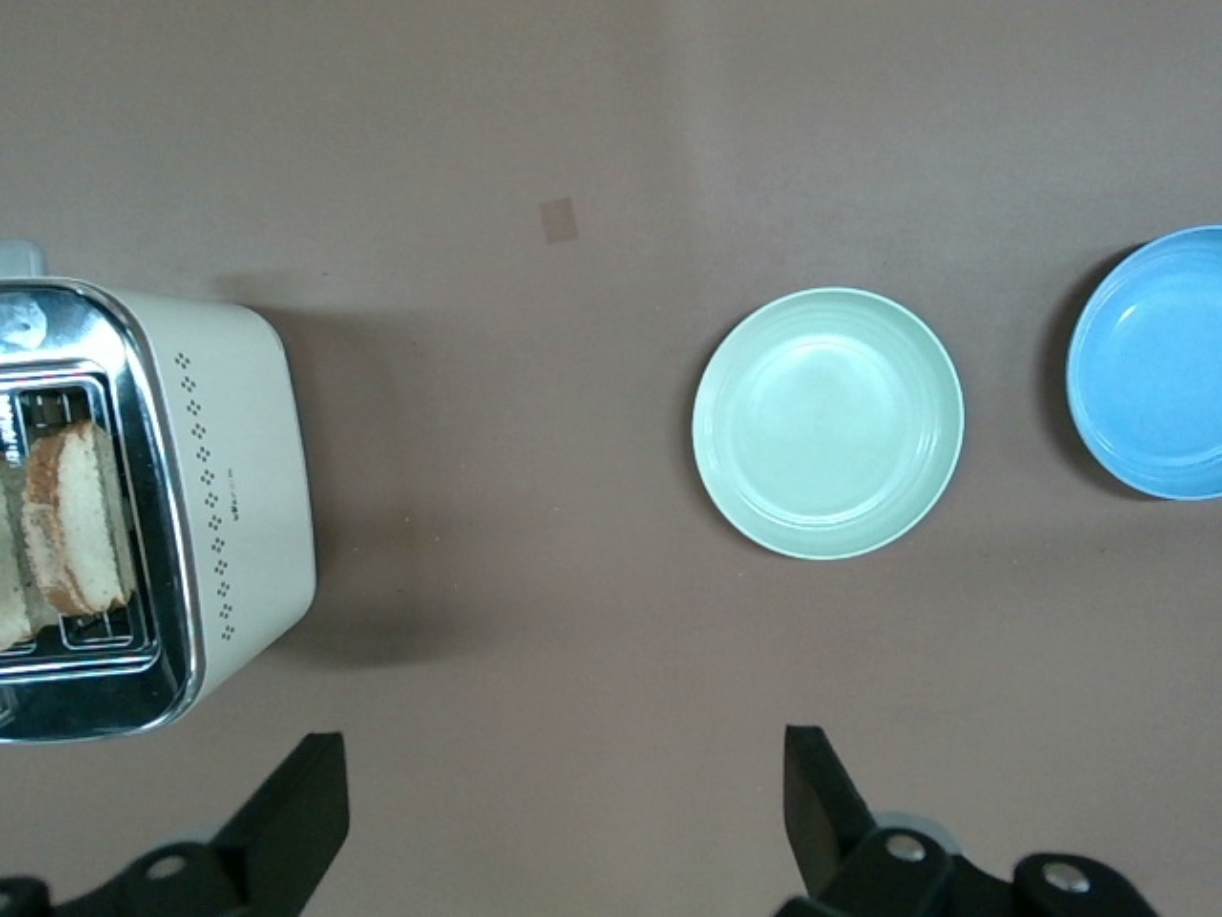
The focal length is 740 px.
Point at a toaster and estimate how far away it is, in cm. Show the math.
Position in the image: (180, 377)
Edges: (157, 297), (157, 726)
Span in the image = 726 - 297 = 429 px
Real span: about 23.9 cm
Distance from the camera = focal length * real span / span in the image = 740 * 23.9 / 429 = 41.2 cm
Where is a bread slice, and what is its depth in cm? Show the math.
Position in the image: (79, 549)
Edges: (59, 432), (88, 613)
Span in the image = sqrt((88 - 59)^2 + (613 - 432)^2) = 183 px
Real span: about 9.3 cm
Distance from the camera = focal length * real span / span in the image = 740 * 9.3 / 183 = 37.6 cm
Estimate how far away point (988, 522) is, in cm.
57.3
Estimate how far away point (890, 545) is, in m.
0.575
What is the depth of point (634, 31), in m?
0.522
